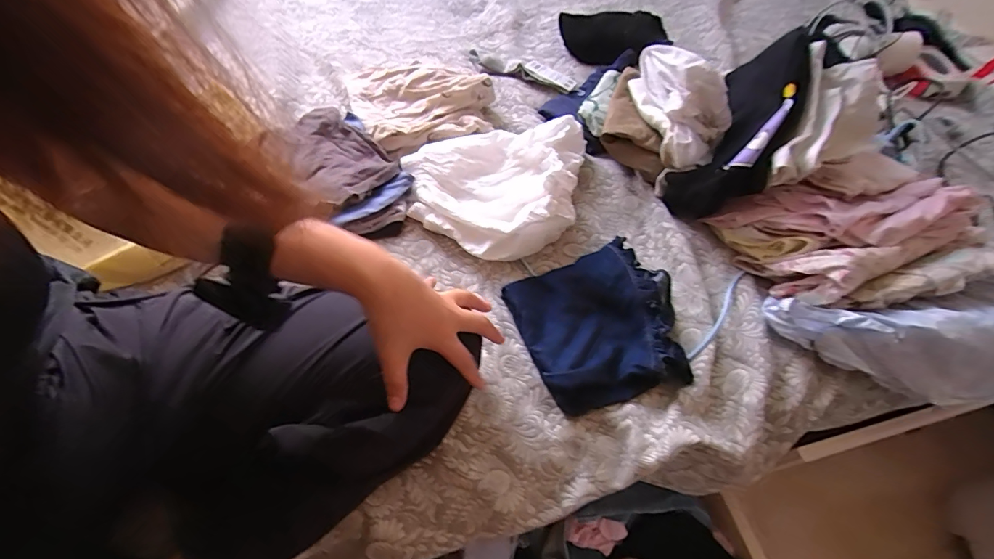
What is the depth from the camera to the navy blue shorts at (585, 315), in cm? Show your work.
Opposite edges: (618, 236), (683, 385)
True size across the line of sight: about 20.5 cm
Size in the image = sqrt((683 - 618)^2 + (385 - 236)^2) = 163 px
Focal length: about 430 px
Depth = focal length * true size / size in the image = 430 * 20.5 / 163 = 54.1 cm
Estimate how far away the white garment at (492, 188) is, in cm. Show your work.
Opposite edges: (400, 161), (583, 161)
True size across the line of sight: about 27.2 cm
Size in the image = 583 - 400 = 183 px
Depth = focal length * true size / size in the image = 430 * 27.2 / 183 = 63.9 cm
